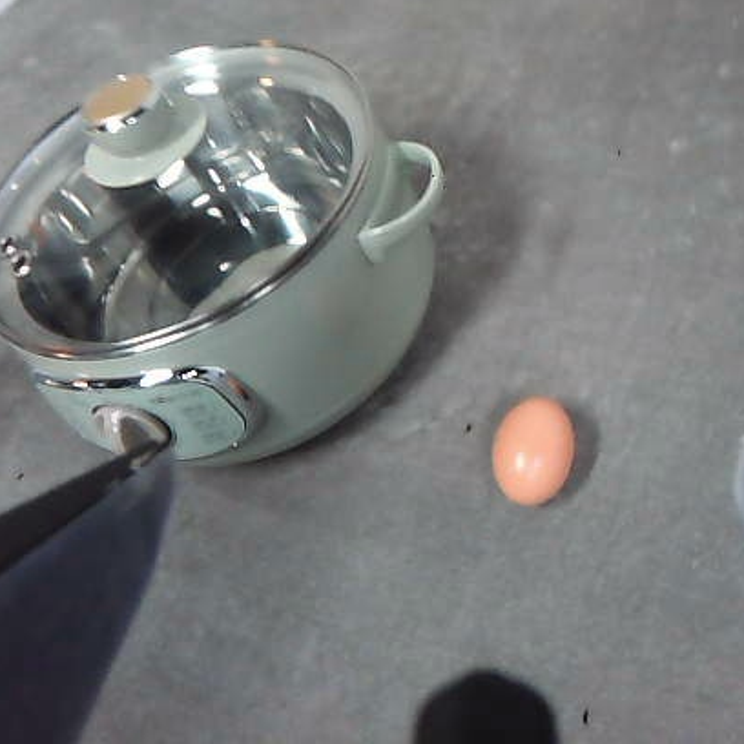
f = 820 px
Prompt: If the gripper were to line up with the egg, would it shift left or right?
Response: right

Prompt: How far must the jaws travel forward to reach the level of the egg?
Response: approx. 255mm

